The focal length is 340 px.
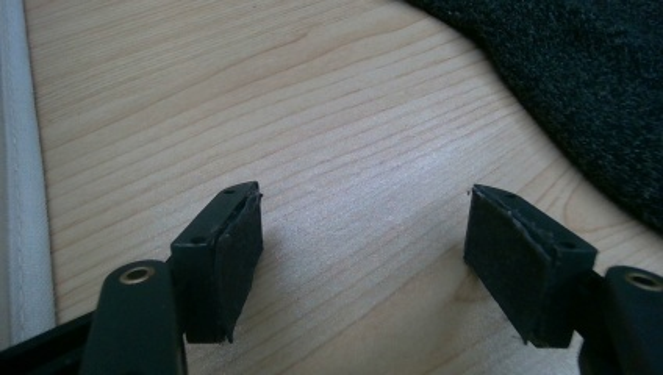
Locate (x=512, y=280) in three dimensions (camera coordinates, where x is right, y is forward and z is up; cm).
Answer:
(4.6, 8.6, -2.4)

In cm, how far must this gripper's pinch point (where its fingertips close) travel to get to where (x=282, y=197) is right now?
5.8

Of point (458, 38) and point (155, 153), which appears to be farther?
point (458, 38)

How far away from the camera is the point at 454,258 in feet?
0.503

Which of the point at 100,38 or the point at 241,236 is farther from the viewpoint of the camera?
the point at 100,38

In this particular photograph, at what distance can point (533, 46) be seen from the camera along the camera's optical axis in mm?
207

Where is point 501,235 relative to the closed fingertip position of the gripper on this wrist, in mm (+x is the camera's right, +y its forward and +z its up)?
(37, -21, -5)

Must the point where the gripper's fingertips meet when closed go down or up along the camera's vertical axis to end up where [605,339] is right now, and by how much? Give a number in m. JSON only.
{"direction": "down", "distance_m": 0.022}

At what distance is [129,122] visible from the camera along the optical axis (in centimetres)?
15.7

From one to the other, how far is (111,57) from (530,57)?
0.799 feet

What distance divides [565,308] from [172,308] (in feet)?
0.263

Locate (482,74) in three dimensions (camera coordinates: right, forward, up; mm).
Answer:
(93, 208, 70)

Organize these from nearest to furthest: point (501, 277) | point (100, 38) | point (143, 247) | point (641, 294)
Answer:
1. point (641, 294)
2. point (501, 277)
3. point (143, 247)
4. point (100, 38)

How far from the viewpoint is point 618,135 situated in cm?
16.9

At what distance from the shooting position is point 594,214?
0.157m

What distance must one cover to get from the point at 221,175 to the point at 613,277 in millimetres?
141

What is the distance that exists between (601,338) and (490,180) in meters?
0.112

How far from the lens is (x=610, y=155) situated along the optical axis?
0.165m

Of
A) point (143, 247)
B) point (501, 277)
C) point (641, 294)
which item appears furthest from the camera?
point (143, 247)

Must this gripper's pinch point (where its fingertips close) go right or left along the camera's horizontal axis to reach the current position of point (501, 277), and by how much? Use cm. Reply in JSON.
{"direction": "right", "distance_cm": 3.6}

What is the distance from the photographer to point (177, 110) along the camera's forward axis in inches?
6.96

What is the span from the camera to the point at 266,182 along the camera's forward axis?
0.537 feet

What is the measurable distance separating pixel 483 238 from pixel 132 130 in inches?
6.01

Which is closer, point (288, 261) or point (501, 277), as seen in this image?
point (501, 277)

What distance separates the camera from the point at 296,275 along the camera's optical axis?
0.133 metres

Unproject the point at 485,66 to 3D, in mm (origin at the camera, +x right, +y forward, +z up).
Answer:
(96, 211, 76)

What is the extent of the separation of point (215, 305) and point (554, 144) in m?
0.185
